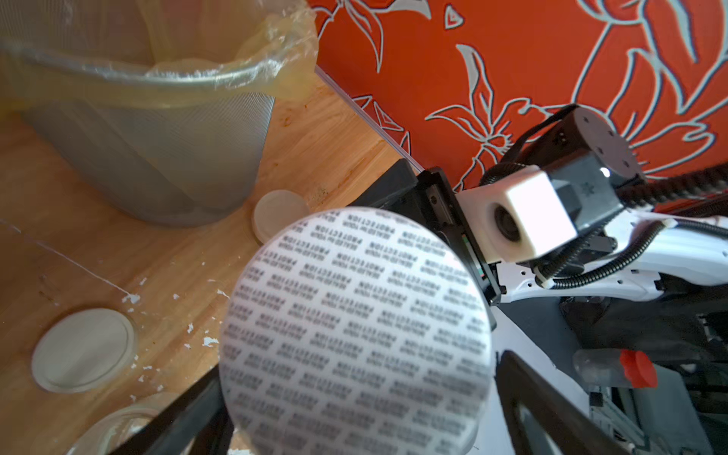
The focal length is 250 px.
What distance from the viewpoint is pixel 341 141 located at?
23.33 inches

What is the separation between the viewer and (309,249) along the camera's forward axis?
80mm

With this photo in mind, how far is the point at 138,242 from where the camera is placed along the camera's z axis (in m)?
0.352

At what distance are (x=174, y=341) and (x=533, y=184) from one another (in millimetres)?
421

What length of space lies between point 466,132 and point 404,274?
2.094 ft

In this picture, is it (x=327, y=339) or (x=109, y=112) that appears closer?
(x=327, y=339)

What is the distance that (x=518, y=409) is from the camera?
3.25 inches

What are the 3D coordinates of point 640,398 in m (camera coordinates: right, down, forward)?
(0.905, 0.557, 0.848)

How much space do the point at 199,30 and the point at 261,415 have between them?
1.430 feet

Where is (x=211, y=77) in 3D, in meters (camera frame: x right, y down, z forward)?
(-0.109, -0.092, 0.177)

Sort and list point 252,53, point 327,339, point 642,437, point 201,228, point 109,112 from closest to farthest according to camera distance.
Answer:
point 327,339
point 109,112
point 252,53
point 201,228
point 642,437

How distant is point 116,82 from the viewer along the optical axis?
155 millimetres

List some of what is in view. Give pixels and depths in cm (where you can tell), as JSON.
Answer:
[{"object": "grey mesh bin", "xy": [157, 157]}, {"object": "loose cream lid", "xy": [84, 349], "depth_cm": 28.3}]

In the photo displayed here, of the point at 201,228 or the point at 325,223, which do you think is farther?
the point at 201,228

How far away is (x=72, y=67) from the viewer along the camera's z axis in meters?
0.145

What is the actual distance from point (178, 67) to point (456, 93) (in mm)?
563

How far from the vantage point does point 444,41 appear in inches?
21.11

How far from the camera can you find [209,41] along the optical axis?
34.5cm
